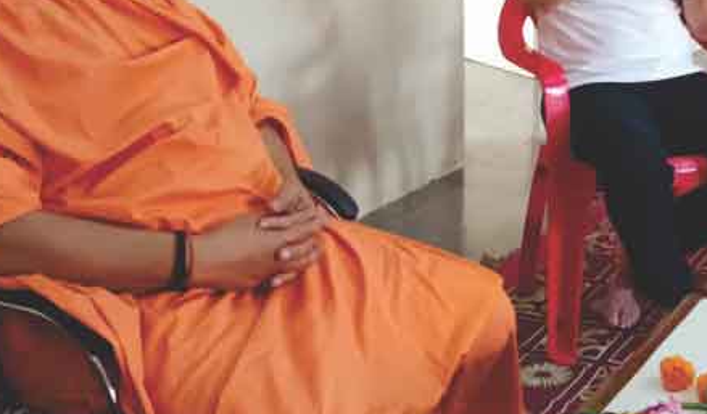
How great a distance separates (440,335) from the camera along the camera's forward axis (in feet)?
6.14

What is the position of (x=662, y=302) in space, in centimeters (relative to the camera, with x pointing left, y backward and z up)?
(-63, -261, -20)

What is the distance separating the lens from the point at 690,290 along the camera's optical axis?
104 inches

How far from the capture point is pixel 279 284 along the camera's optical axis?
1868 mm

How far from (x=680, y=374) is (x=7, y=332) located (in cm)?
89

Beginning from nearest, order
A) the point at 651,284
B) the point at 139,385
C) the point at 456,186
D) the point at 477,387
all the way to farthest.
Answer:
the point at 139,385 < the point at 477,387 < the point at 651,284 < the point at 456,186

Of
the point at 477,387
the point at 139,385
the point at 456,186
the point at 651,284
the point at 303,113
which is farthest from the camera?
the point at 456,186

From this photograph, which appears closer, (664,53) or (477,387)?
(477,387)

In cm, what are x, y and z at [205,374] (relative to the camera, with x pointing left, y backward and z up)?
(19, -169, -21)

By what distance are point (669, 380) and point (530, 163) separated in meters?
2.42

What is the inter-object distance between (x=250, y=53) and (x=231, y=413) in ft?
5.08

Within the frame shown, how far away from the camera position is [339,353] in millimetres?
1740

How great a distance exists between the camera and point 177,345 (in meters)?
1.73

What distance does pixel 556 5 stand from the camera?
275 cm

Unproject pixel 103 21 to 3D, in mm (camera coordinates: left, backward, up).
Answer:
(351, -1863, 263)

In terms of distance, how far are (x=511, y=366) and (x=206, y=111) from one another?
599mm

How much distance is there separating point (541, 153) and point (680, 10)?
0.47m

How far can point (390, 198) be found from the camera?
12.1 ft

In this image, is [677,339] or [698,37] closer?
[677,339]

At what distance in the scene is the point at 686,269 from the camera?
2609 millimetres

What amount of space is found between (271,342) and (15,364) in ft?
1.12

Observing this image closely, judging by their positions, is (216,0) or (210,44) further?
(216,0)

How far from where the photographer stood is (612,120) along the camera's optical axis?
2.61 metres
